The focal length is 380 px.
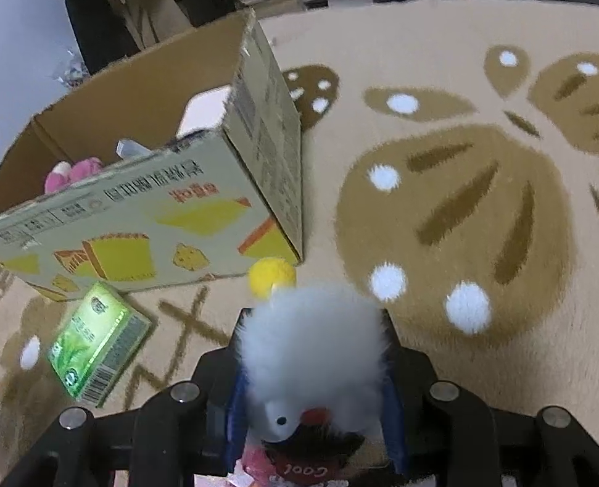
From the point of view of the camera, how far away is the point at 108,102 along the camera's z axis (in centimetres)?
28.5

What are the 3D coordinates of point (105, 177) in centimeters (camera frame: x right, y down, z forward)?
(-9.3, -3.0, 16.4)

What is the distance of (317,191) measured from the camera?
26.2cm

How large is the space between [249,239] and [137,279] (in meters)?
0.099

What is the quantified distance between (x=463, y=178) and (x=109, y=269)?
0.801 ft

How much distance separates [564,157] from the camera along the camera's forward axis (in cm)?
20.5

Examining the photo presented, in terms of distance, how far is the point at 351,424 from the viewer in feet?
0.323

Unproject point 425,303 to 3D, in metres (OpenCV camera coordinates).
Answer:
(0.066, 0.032, 0.192)

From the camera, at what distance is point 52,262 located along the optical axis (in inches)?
9.21

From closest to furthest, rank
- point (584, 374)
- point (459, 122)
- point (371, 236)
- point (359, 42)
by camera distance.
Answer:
point (584, 374)
point (371, 236)
point (459, 122)
point (359, 42)

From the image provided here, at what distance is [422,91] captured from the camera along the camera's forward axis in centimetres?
28.9

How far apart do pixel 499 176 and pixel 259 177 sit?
152mm

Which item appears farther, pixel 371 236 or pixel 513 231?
pixel 371 236

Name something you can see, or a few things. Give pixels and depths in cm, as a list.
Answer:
- fluffy toy [313,357]: 9.7 cm

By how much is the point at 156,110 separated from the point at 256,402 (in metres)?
0.276

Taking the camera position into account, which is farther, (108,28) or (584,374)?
(108,28)

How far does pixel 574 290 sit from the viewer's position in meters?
0.162

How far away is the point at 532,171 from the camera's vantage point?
210mm
